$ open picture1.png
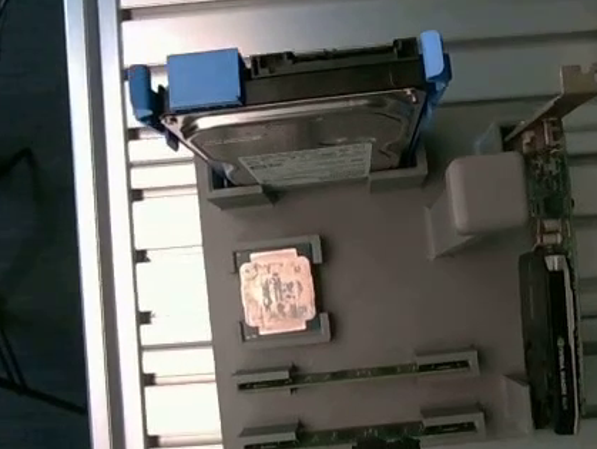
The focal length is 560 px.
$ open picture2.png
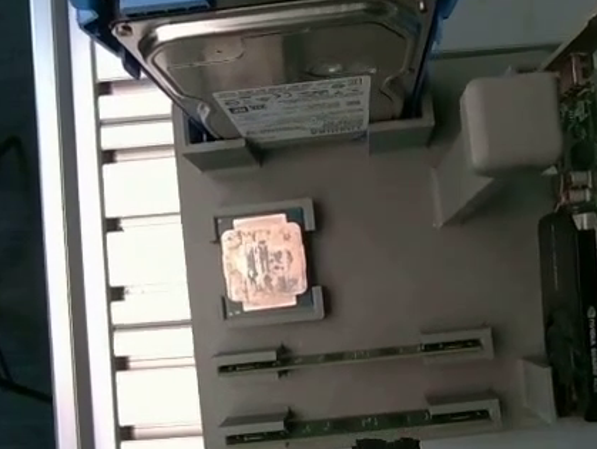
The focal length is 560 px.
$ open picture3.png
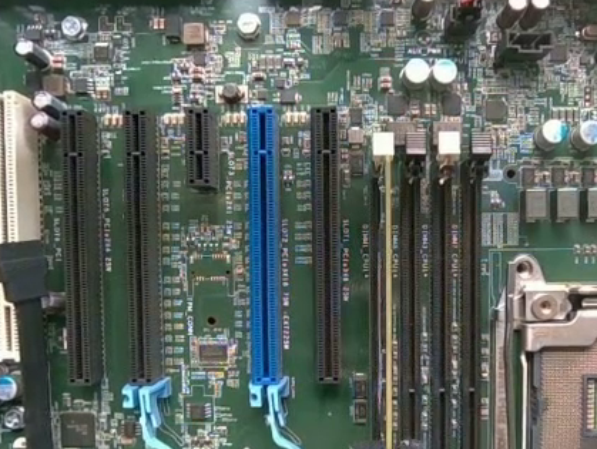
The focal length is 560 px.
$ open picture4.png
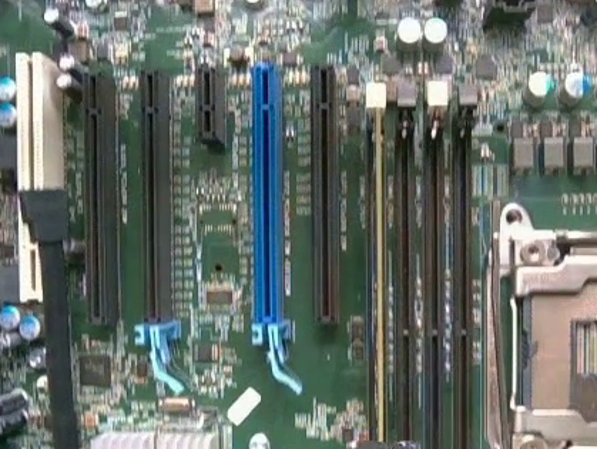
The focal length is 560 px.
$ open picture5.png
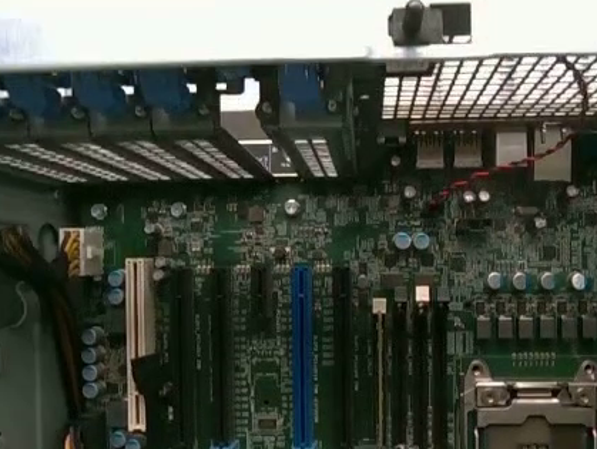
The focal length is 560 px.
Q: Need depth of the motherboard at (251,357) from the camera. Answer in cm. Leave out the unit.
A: 28.6
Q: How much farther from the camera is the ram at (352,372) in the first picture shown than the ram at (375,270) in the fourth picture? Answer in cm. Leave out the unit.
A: 14.0
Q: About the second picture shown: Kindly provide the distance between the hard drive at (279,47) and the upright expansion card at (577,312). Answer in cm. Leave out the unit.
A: 16.0
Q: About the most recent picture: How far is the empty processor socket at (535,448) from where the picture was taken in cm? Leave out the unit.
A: 26.1
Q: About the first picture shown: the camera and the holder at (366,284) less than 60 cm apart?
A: Yes.
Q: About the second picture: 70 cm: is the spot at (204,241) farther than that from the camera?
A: No.
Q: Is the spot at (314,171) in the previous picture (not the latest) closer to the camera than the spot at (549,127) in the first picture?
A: Yes.
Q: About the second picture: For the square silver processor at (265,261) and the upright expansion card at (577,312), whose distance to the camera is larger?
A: square silver processor
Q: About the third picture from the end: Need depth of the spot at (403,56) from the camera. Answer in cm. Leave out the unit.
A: 19.3
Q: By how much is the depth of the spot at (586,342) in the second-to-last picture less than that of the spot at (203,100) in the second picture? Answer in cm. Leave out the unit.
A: 4.7
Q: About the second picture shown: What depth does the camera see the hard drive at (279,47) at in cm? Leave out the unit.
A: 19.2
